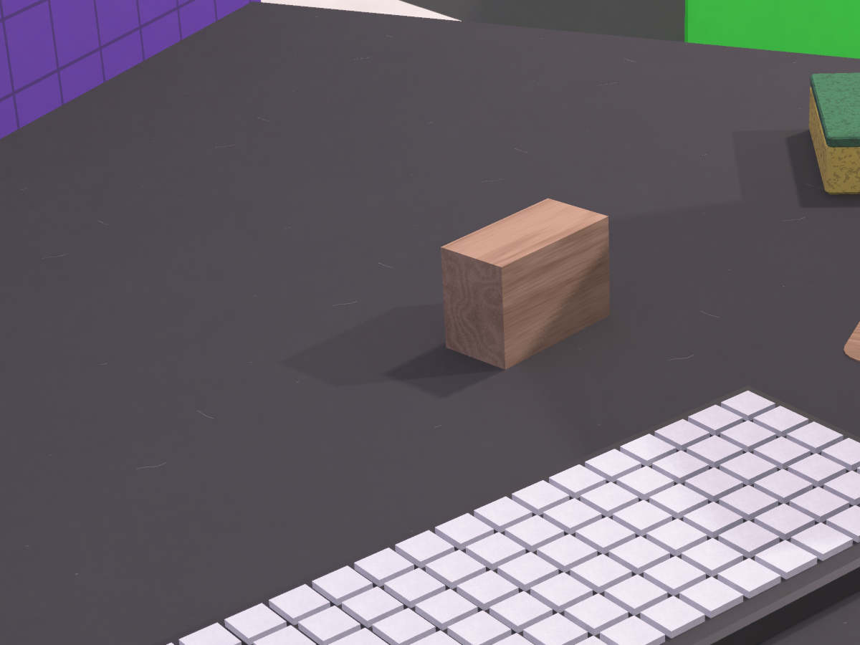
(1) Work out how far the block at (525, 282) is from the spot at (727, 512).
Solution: Looks like 19 cm.
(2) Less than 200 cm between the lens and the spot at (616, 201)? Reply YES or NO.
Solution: YES
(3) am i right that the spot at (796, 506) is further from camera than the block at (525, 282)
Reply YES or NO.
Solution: NO
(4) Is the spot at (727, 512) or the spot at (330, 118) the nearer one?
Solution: Should be the spot at (727, 512).
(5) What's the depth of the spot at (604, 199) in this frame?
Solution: It's roughly 112 cm from the lens.
